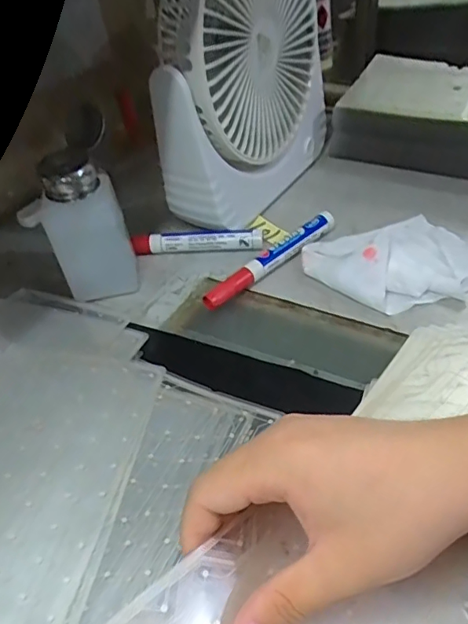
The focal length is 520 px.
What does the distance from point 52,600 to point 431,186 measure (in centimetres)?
46.7

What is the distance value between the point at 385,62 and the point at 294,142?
5.69 inches

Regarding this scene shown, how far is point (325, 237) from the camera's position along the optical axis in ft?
1.532

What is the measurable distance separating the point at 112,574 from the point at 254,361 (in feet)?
0.549

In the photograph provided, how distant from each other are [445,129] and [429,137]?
17mm

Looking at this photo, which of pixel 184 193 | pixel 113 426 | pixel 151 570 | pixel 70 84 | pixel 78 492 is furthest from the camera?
pixel 70 84

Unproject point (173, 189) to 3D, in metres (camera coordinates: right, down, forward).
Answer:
(-0.050, -0.101, 0.471)

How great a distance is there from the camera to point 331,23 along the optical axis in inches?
31.09

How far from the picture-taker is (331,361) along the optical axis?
351 millimetres

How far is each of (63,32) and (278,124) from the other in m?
0.283

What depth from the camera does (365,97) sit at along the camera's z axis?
1.805 feet

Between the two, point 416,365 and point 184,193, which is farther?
point 184,193

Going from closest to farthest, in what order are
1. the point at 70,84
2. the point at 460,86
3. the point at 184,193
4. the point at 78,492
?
the point at 78,492
the point at 184,193
the point at 460,86
the point at 70,84

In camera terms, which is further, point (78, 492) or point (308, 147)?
point (308, 147)

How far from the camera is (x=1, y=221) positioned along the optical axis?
1.950 ft

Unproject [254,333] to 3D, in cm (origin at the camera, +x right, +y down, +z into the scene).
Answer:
(1.6, 1.8, 38.7)

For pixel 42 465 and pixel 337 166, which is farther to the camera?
pixel 337 166

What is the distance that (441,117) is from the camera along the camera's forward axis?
48.5cm

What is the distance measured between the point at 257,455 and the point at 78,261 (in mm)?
263

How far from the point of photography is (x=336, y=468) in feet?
0.641

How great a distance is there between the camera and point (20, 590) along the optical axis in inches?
9.87

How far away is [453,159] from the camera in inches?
19.86

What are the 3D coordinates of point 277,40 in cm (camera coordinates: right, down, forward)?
(3.7, -21.2, 45.6)
